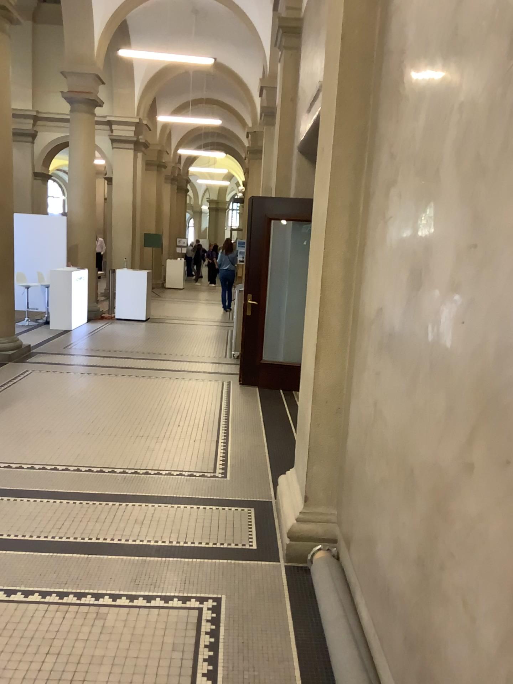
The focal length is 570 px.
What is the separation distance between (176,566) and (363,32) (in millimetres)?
2780

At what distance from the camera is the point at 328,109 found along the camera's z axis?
112 inches

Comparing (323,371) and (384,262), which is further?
(323,371)

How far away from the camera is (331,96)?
2.82m

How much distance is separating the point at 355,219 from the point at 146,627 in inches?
82.3

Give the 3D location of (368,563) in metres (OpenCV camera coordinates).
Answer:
(0.45, 0.90, 2.29)

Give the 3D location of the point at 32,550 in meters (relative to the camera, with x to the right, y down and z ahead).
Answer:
(-1.16, 1.08, 2.92)

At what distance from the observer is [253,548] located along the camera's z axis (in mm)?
3113

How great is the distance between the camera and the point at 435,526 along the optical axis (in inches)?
63.5

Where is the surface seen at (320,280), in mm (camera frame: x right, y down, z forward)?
(332, -313, 2994)

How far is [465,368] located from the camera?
4.89 feet

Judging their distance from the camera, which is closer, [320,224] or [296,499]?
[320,224]

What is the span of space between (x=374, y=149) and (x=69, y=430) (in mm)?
3358

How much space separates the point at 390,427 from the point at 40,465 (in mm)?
2834

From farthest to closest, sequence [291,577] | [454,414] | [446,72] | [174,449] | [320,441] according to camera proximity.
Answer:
1. [174,449]
2. [320,441]
3. [291,577]
4. [446,72]
5. [454,414]

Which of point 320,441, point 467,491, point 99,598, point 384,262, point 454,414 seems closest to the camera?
point 467,491

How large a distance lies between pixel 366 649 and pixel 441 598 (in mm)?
809

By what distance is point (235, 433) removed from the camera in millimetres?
4855

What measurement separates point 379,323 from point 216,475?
2106 millimetres

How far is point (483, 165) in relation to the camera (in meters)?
1.41

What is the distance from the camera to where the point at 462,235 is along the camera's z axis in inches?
60.9

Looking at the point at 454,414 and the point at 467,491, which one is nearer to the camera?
the point at 467,491

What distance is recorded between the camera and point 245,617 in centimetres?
253
